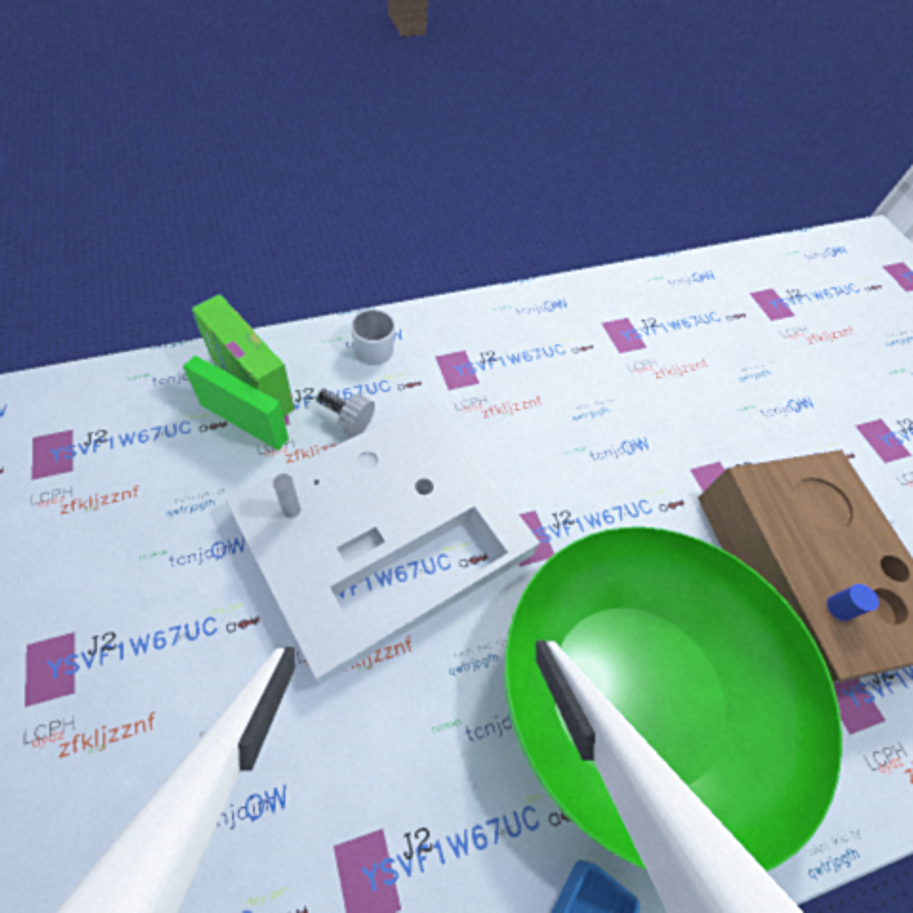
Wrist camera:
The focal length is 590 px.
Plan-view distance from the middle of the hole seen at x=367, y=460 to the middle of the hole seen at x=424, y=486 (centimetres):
6
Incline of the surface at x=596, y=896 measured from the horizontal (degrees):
0
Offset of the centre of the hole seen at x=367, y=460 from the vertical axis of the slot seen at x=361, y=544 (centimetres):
8
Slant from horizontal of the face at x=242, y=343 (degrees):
1
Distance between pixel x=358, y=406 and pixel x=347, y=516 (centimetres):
10
